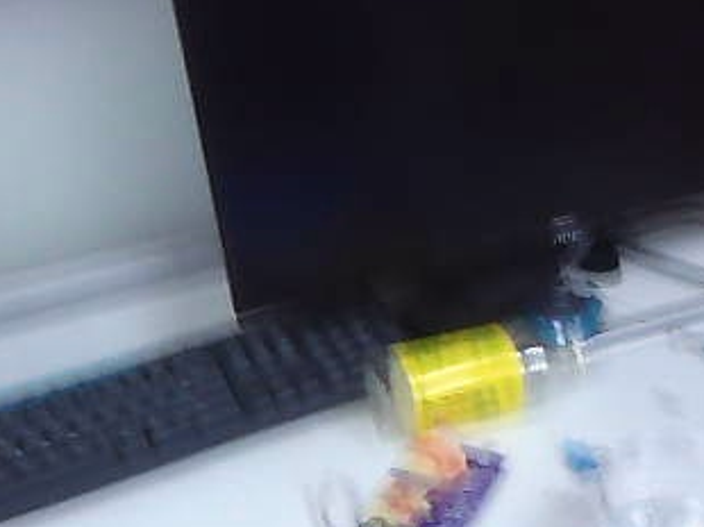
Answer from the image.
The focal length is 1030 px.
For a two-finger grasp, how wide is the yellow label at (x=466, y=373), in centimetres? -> 8.3 centimetres.
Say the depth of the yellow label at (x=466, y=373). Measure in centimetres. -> 73.4 centimetres.
